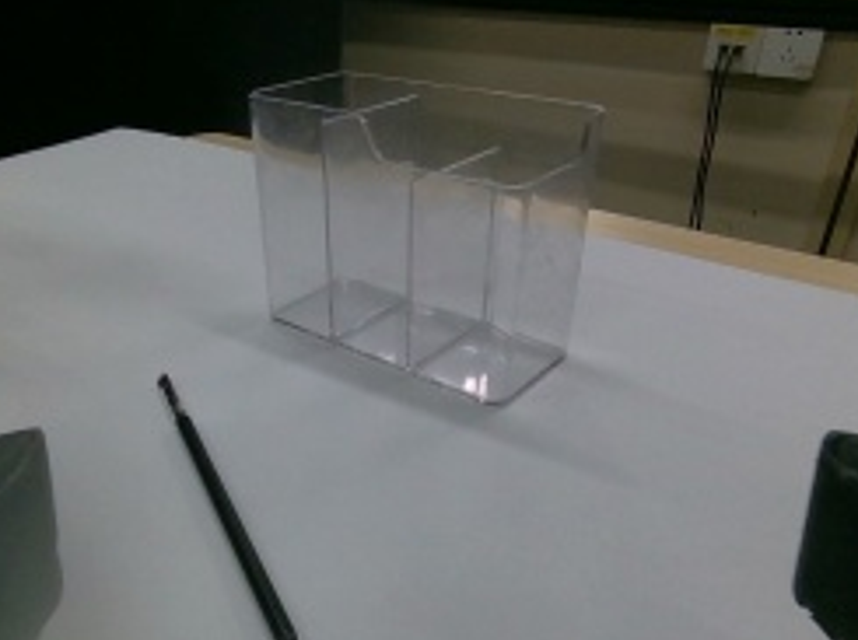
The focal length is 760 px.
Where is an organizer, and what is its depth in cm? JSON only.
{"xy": [425, 176], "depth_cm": 25.9}
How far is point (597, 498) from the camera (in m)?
0.24
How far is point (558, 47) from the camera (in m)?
1.44
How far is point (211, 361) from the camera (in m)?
0.32
